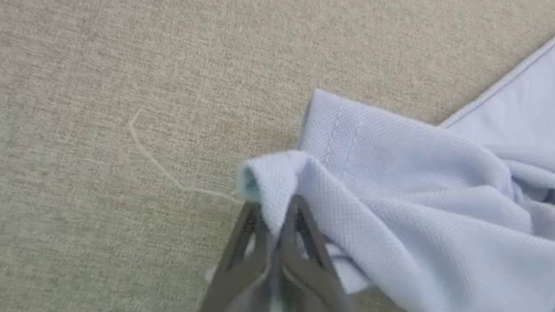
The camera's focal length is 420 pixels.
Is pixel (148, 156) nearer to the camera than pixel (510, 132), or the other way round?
pixel (148, 156)
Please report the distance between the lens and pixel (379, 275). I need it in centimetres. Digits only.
10.7
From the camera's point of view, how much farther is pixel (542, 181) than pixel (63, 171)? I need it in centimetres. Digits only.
4.6
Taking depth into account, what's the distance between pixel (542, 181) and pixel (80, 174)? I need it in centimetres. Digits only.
18.5
